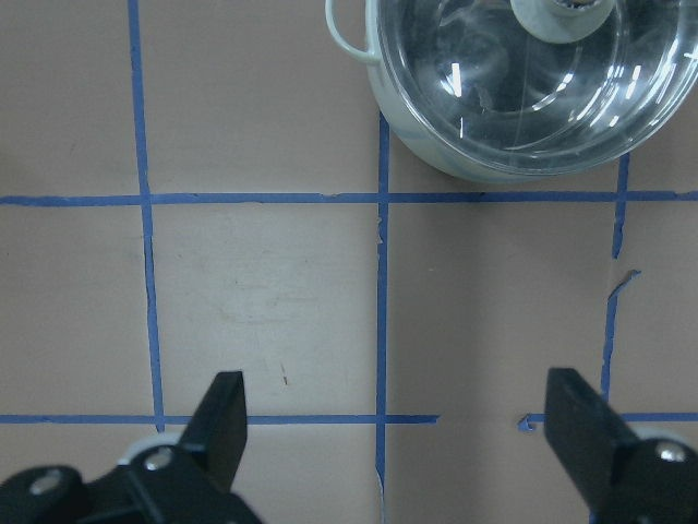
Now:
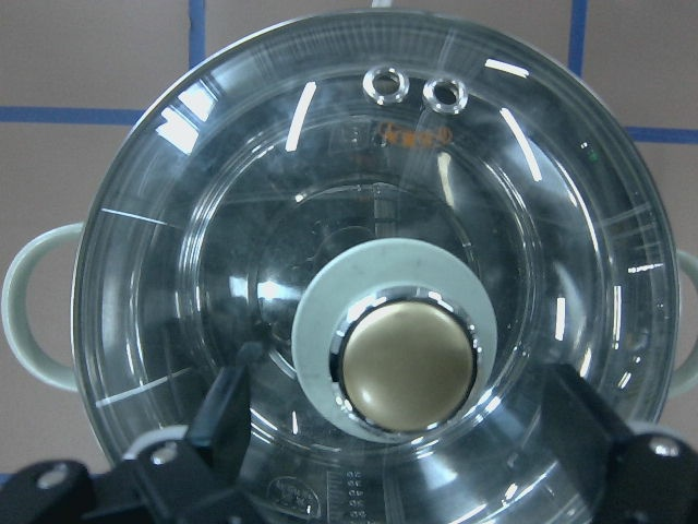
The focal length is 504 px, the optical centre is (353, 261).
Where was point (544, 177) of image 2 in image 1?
out of view
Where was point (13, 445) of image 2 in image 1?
[273, 180]
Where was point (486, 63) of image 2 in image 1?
out of view
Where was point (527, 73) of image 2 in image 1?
out of view
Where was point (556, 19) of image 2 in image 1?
out of view
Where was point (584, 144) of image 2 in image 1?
out of view
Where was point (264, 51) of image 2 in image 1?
out of view
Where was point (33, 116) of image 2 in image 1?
out of view
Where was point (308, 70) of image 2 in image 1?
out of view
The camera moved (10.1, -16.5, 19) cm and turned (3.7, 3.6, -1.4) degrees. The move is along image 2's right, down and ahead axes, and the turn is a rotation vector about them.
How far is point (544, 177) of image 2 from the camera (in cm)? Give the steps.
In image 1: out of view, so can't triangulate
Depth by eye ≈ 18.8 cm
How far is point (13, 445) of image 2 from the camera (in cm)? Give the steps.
In image 1: (273, 180)
Lens distortion: small
Corrected for the turn = (273, 180) rotated by (-3.7, -3.6, 1.4) degrees = (243, 210)
Parallax in y = 210 − 445 = -235 px
Pixels from centre = 210 − 261 = -51 px
Depth = (focal length × move down − pixels from centre × move ahead) ÷ parallax = (504 × (-16.5) − (-51) × 19) ÷ (-235) = (-8316 − (-969)) ÷ (-235) = -7347 ÷ (-235) = 31.3 cm
